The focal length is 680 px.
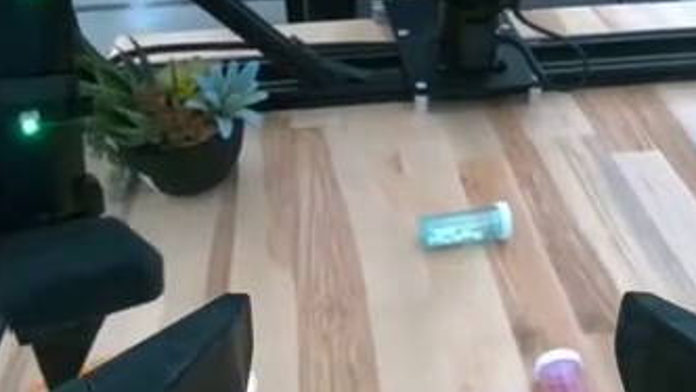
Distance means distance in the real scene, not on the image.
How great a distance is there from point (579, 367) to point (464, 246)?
12.9 cm

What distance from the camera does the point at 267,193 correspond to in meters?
0.538

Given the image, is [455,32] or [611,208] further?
[455,32]

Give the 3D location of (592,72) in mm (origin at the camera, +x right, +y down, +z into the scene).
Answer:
(233, -118, 643)

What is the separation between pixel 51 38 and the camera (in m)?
0.290

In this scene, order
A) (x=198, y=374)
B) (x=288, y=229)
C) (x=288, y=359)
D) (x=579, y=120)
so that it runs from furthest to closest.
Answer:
(x=579, y=120), (x=288, y=229), (x=288, y=359), (x=198, y=374)

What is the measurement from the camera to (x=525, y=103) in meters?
0.626

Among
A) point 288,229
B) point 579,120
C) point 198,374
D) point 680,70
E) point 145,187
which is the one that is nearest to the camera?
point 198,374

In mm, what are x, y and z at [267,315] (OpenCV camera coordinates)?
(-51, 77, 440)

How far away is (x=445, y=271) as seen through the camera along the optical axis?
46.4 centimetres

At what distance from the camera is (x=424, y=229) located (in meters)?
0.483

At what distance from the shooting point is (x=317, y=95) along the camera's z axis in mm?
631

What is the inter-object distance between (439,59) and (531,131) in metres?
0.114

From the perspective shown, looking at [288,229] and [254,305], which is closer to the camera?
[254,305]

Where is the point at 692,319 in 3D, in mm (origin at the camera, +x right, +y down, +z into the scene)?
(48, 17, 92)

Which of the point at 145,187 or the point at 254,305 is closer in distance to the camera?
the point at 254,305

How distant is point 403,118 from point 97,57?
262 mm

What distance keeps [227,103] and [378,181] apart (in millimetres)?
134

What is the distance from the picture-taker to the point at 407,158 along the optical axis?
1.865 ft

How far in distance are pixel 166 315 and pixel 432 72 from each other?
32.8 cm

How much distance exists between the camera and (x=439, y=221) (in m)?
0.486

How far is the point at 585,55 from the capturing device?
0.664m

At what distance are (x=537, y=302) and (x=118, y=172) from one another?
1.116 feet
